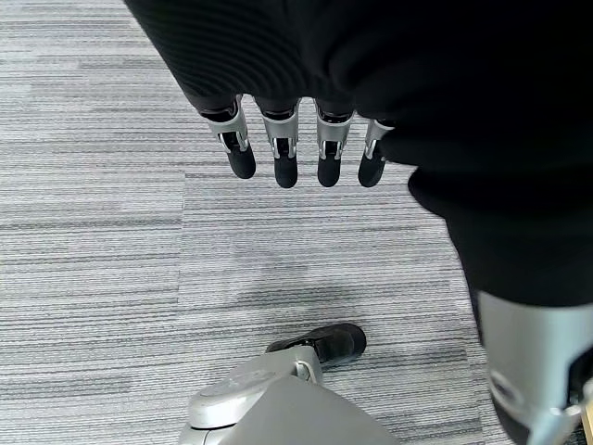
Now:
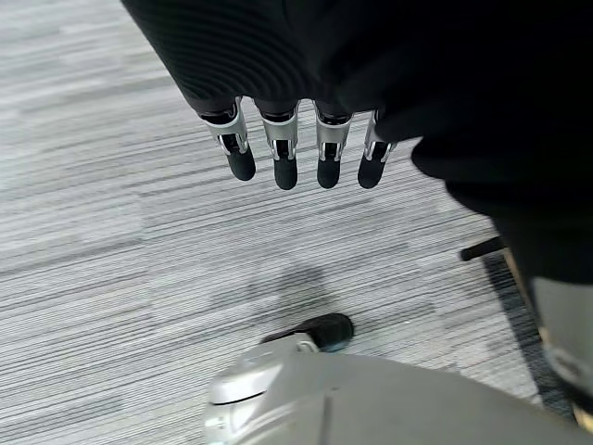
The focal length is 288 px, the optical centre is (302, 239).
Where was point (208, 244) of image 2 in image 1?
[244, 238]
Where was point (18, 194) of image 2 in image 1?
[64, 149]
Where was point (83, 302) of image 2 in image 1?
[111, 272]
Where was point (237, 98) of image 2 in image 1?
on the gripper
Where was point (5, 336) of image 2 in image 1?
[24, 290]
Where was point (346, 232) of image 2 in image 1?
[386, 254]
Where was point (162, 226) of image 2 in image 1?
[202, 211]
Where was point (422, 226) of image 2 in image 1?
hidden
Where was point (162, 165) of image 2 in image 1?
[213, 149]
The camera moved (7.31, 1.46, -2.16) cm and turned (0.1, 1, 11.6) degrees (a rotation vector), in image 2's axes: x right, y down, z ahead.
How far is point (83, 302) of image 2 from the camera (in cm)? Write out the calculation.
In image 1: (111, 272)
Lens distortion: small
With the camera's turn undone = (111, 272) rotated by (-0.1, -1, -11.6) degrees = (114, 312)
Shift in x = 114 - 83 = 31 px
Pixels from centre = 114 - 302 = -188 px
Depth = (focal length · move right - pixels from centre · move ahead) / shift = (288 · 7.31 - (-188) · (-2.16)) / 31 = (2105.28 - 406.08) / 31 = 1699.2 / 31 = 54.8 cm
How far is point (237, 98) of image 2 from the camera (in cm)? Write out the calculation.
In image 1: it moves with the camera, so can't triangulate
Depth ≈ 11.1 cm
